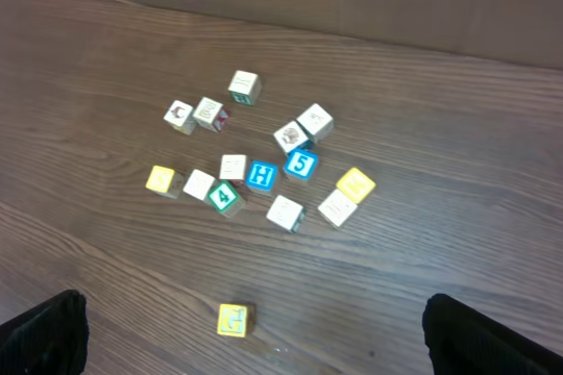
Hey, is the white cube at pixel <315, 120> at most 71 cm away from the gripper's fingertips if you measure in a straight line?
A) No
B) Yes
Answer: B
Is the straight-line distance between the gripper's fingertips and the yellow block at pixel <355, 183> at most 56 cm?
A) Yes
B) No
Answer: A
